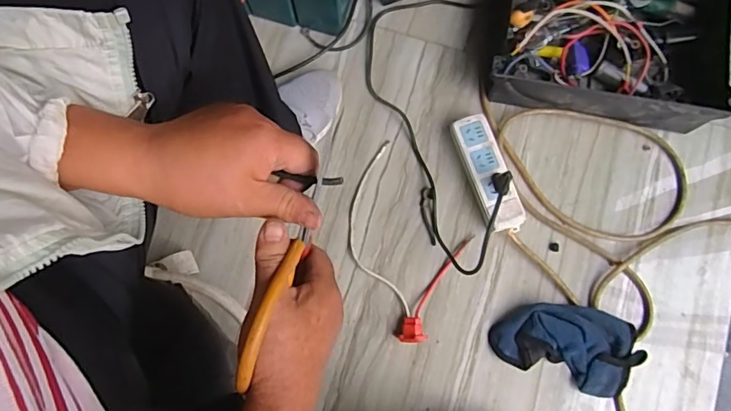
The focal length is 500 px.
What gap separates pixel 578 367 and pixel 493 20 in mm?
533

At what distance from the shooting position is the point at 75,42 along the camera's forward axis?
31.4 cm

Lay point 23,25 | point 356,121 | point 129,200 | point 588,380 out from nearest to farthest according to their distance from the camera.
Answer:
point 23,25 < point 129,200 < point 588,380 < point 356,121

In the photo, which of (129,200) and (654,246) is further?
(654,246)

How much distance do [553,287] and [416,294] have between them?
197mm

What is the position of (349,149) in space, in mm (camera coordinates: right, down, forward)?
(-24, -86, 761)

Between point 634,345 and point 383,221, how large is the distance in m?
0.39

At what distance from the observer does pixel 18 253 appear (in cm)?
22.5

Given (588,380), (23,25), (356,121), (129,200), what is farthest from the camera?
(356,121)

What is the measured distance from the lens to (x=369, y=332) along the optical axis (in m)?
0.71

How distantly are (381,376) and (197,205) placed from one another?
0.47m

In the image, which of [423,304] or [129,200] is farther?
[423,304]

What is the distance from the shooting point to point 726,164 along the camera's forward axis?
0.76 metres

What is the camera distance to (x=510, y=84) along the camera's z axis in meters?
0.71

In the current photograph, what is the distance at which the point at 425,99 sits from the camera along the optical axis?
774mm

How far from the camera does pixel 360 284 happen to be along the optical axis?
718mm

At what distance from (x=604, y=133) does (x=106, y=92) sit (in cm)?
69.4

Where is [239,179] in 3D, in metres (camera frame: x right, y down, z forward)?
(-0.079, -0.017, 0.311)

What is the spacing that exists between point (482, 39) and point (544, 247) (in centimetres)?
33.9

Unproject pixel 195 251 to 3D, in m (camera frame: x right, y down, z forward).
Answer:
(-0.248, 0.066, 0.725)

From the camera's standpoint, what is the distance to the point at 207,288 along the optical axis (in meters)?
0.63

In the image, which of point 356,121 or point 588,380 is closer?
point 588,380

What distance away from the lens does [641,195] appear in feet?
2.44
